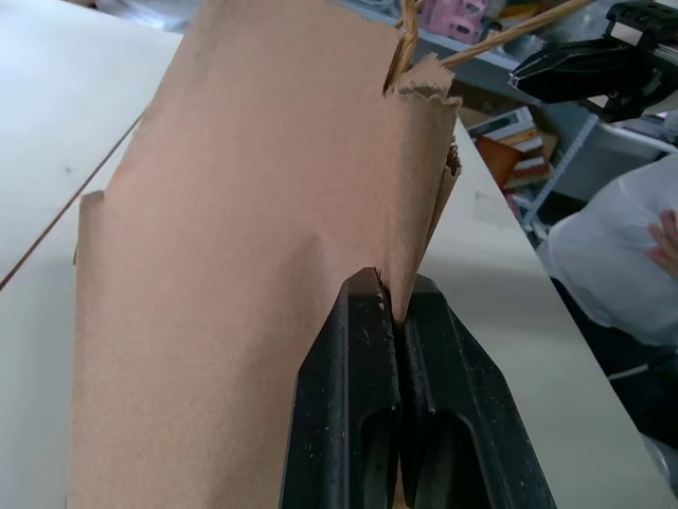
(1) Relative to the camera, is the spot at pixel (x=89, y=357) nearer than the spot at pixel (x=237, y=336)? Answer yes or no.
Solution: No.
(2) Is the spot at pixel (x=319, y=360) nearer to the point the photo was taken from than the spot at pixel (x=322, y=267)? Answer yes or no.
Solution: Yes.
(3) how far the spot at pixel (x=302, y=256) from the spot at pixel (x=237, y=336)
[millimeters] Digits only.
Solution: 28
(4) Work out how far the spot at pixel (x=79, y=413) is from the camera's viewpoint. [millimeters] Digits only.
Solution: 145
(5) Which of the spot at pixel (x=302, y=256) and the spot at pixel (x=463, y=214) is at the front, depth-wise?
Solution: spot at pixel (x=302, y=256)
